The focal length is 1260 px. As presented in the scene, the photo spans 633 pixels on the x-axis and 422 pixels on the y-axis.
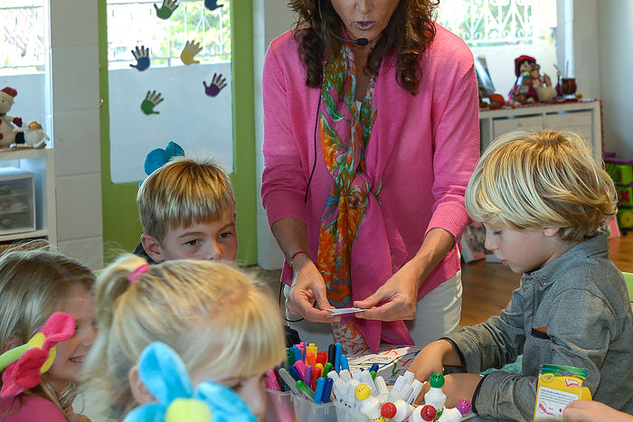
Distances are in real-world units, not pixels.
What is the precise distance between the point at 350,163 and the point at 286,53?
0.78 feet

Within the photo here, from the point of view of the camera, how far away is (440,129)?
7.69 feet

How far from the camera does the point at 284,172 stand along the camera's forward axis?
240 centimetres

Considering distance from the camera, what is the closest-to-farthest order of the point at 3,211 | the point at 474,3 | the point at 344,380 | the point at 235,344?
the point at 235,344 < the point at 344,380 < the point at 3,211 < the point at 474,3

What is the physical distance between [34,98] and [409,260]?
12.5ft

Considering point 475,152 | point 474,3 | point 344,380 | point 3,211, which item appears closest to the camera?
point 344,380

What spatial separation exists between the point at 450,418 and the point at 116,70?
4465 millimetres

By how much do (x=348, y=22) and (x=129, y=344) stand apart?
107 cm

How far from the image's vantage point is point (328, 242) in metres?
2.34

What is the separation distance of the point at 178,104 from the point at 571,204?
4366 mm

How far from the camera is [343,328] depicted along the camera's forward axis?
2257 millimetres

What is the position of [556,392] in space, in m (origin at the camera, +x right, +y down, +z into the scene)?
(0.31, 0.24, 1.62)

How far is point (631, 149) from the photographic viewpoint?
23.1 feet

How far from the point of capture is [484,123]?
644 centimetres

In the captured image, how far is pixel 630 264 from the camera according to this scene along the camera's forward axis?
592 centimetres

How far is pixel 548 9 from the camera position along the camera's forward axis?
278 inches

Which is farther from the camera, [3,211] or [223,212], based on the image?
[3,211]

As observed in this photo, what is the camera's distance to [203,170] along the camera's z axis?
2399 mm

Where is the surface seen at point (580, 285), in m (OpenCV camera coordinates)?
(0.41, 0.11, 1.91)

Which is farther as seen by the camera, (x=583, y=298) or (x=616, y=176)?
(x=616, y=176)

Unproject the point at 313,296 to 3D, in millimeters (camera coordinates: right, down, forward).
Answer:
(-5, 150, 2207)

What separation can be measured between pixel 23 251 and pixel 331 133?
64cm

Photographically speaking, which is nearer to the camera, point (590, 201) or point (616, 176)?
point (590, 201)
